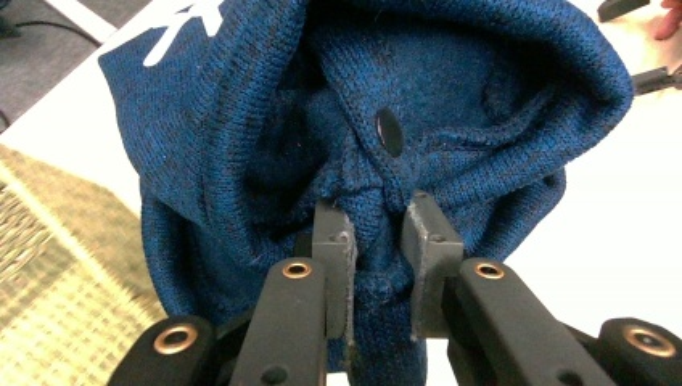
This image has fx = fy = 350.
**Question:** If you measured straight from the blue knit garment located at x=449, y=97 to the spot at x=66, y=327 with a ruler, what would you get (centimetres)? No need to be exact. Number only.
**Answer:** 32

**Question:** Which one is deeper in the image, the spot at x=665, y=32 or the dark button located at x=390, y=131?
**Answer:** spot at x=665, y=32

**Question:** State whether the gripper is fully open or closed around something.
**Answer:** The gripper's jaws are closed around a fold of blue knit fabric.

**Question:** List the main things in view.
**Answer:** Gripper jaws, blue knit fabric with a dark button, white surface, yellowish woven-looking area, grey floor, part of a hand

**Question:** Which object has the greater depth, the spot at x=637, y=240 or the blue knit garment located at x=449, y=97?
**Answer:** spot at x=637, y=240

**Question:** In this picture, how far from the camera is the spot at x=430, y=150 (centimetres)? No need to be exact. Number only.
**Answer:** 10

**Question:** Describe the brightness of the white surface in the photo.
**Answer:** The white surface is brightly lit and looks washed out in places.

